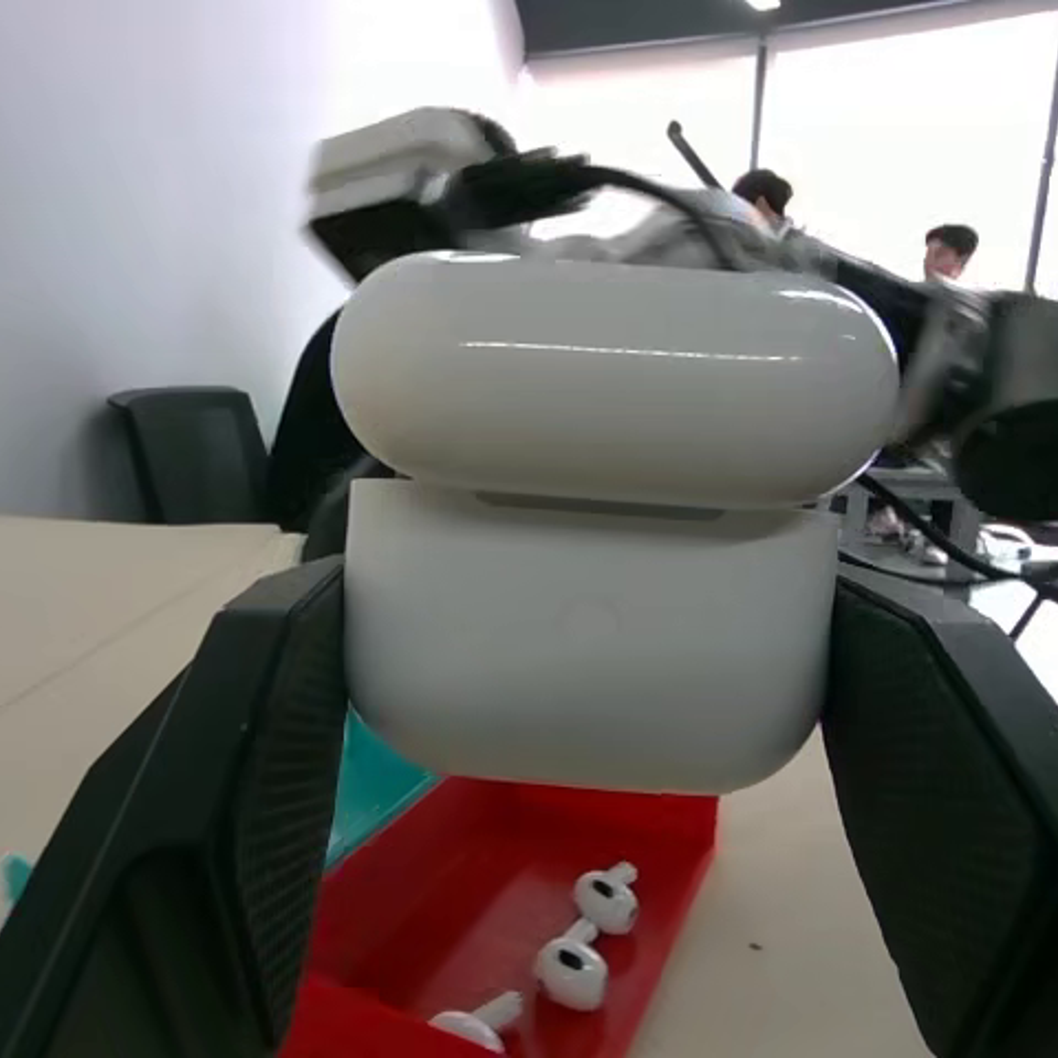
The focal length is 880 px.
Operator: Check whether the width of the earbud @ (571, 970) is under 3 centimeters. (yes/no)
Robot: yes
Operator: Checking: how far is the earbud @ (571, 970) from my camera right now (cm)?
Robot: 23 centimeters
